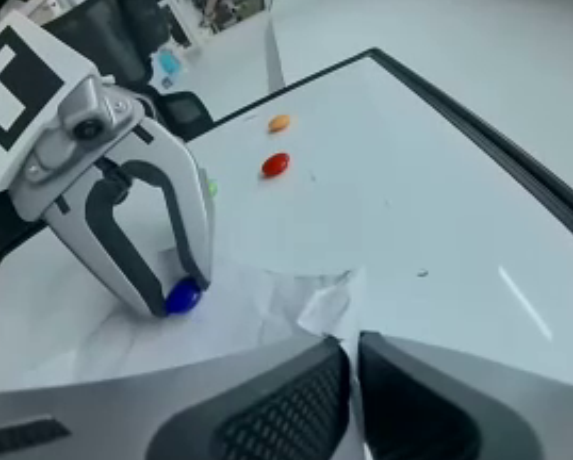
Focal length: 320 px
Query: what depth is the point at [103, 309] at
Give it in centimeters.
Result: Approx. 30.8 cm
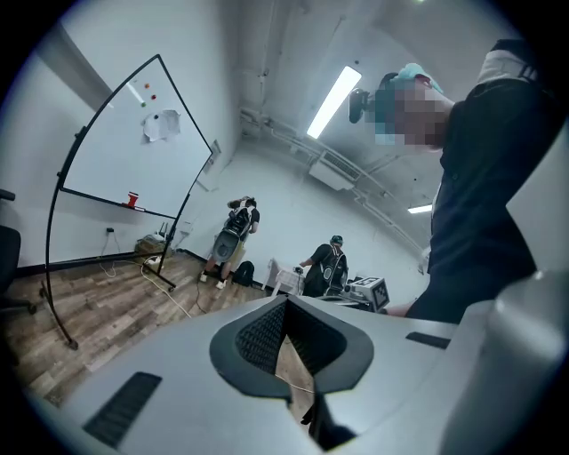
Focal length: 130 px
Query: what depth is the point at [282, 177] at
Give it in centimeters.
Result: Approx. 307.7 cm
